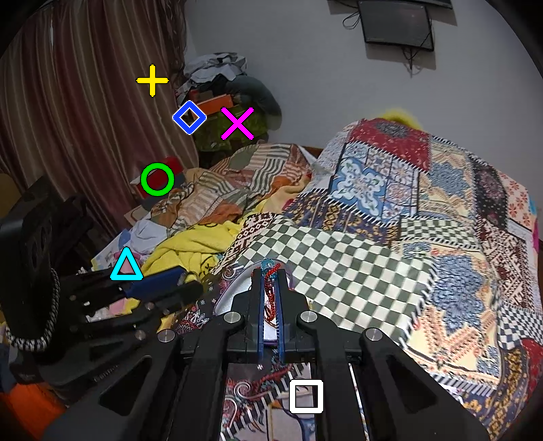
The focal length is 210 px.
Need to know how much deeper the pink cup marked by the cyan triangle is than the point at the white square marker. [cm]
About 34.9 centimetres
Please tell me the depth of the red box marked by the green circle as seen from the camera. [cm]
About 95.4 centimetres
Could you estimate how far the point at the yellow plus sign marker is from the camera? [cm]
About 116.1 centimetres
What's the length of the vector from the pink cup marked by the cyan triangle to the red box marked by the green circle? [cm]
About 58.5 centimetres
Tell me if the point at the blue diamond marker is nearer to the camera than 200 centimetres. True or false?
True
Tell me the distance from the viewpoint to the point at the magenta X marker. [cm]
About 131.9 centimetres
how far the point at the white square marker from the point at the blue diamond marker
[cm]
About 161.3 centimetres
